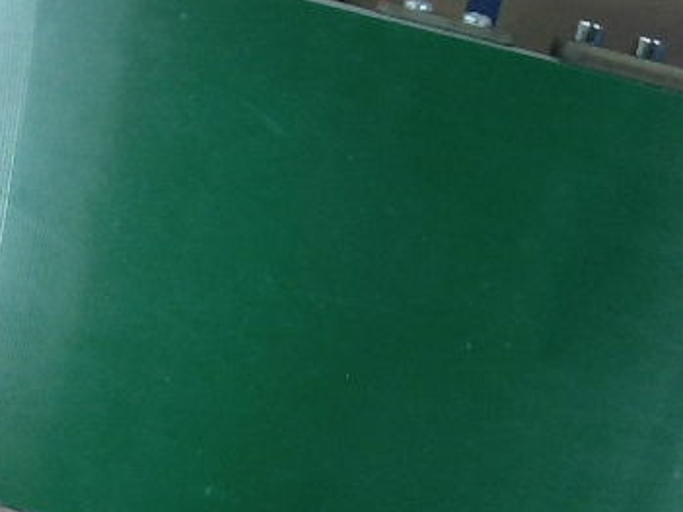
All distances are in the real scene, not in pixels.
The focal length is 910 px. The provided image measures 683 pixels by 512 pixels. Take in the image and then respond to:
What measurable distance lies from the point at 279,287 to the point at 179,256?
0.084ft

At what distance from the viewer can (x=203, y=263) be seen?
22.6 cm

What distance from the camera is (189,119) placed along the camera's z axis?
0.216m

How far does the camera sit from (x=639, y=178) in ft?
0.675

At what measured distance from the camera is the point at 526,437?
0.227 meters

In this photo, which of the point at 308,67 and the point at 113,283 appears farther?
the point at 113,283

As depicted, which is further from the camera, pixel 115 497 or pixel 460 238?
pixel 115 497

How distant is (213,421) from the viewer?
0.776 feet

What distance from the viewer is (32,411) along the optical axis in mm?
241

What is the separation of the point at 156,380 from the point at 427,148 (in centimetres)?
9.1

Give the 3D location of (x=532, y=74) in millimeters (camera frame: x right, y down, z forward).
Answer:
(43, -41, 202)

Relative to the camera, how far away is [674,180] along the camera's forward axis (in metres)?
0.205

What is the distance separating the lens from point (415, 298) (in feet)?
0.726

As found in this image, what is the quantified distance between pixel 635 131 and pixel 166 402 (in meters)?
0.134

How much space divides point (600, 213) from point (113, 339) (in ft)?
0.409

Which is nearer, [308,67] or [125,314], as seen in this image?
[308,67]

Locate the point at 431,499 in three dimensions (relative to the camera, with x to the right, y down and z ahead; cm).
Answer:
(2.3, 6.3, 23.5)

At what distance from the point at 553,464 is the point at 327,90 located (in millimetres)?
109

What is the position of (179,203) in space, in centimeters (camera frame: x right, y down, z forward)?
(-3.9, -1.3, 22.2)

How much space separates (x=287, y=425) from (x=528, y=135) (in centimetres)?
9.5

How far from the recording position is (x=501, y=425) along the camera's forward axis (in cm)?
22.7
